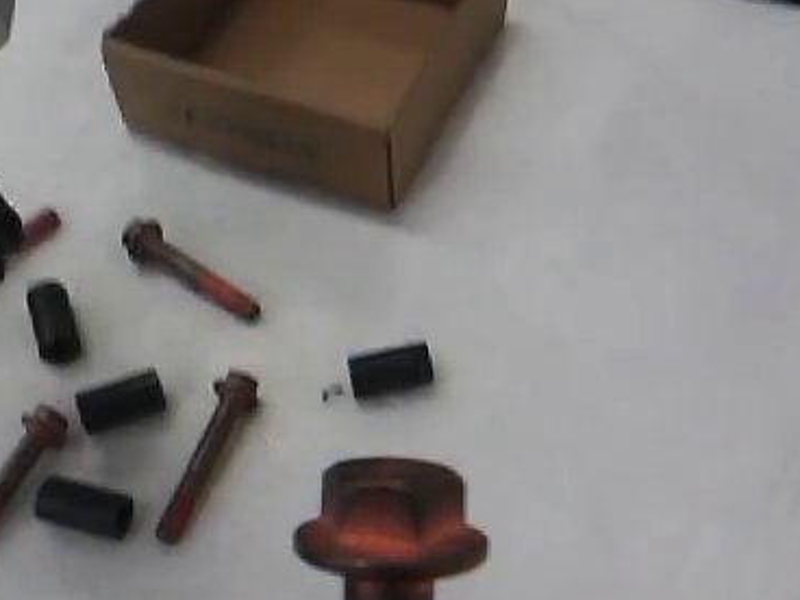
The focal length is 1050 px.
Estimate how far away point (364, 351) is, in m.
0.463
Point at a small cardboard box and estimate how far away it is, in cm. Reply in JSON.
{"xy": [309, 46], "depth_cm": 56.8}
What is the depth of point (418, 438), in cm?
43.9
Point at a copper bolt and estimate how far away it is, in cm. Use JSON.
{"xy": [148, 251], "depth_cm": 48.8}
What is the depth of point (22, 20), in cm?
60.1
